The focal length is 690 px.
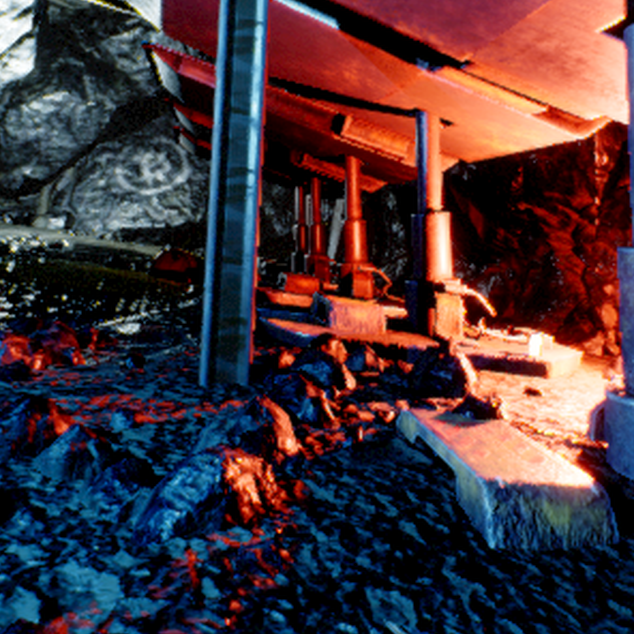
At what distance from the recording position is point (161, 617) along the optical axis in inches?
51.9

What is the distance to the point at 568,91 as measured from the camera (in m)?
2.69

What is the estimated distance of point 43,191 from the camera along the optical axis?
17804 millimetres

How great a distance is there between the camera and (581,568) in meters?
1.57

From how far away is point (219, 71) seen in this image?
2.76 meters

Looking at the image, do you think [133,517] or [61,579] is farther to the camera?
[133,517]

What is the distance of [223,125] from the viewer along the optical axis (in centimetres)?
279

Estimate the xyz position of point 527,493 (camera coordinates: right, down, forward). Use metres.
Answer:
(0.52, 0.41, 1.70)

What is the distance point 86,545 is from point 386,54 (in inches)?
116

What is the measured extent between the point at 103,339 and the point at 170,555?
2.44 meters

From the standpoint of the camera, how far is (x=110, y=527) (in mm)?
1652

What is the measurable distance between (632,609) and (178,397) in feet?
5.65

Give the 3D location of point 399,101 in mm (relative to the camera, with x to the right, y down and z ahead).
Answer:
(560, -1459, 4399)

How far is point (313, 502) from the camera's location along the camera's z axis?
5.86ft

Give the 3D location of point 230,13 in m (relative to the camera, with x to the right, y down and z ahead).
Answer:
(-0.36, -1.27, 2.74)

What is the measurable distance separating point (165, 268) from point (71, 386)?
9.08m

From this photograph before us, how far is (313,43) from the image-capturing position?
389 centimetres

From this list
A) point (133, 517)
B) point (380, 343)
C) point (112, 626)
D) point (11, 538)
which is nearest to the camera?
point (112, 626)

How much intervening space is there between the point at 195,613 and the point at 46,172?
17953 millimetres

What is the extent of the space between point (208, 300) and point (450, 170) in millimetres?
6524

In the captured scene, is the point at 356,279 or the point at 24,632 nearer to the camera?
the point at 24,632

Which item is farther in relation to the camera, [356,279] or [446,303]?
[356,279]

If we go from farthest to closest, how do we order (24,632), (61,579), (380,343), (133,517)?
(380,343) → (133,517) → (61,579) → (24,632)
